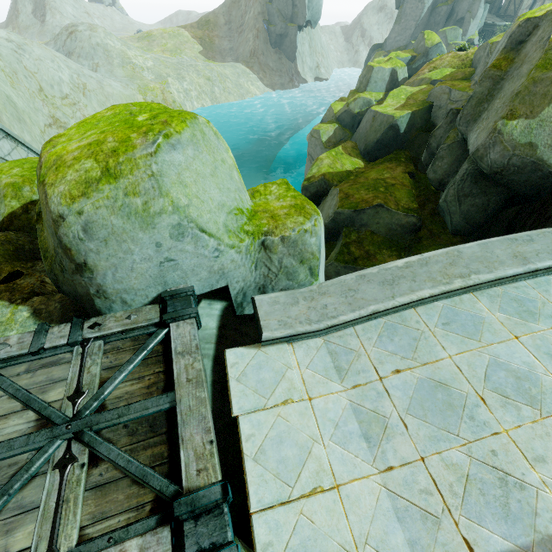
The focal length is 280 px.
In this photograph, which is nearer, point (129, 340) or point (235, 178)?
point (129, 340)

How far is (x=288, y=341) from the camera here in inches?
148

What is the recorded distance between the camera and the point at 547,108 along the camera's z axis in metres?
7.01

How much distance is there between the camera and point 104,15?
224 ft

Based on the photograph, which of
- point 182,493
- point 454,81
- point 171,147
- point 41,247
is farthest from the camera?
point 454,81

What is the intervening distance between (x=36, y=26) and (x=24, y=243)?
87032mm

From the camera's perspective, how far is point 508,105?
739cm

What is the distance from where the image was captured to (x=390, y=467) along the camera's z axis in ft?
9.10

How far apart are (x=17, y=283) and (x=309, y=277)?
485 cm

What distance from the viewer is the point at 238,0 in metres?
50.1

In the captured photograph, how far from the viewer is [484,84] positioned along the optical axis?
28.2 feet

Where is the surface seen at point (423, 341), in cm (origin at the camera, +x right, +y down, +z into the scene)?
(191, 85, 356)

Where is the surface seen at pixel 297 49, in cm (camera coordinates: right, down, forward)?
(409, -4212, 5134)

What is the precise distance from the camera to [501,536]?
2.33 metres

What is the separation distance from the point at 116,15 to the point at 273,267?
334 feet

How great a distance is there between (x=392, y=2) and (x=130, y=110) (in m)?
96.1

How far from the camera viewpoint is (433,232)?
11898mm

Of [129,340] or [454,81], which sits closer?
[129,340]

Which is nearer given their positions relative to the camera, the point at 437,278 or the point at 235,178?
the point at 437,278

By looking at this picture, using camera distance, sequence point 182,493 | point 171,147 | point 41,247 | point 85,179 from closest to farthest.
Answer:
point 182,493
point 85,179
point 171,147
point 41,247

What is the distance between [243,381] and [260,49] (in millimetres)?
59818

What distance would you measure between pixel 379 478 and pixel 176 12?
11280cm

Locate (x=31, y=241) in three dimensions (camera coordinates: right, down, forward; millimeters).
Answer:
(-4970, -692, 5609)
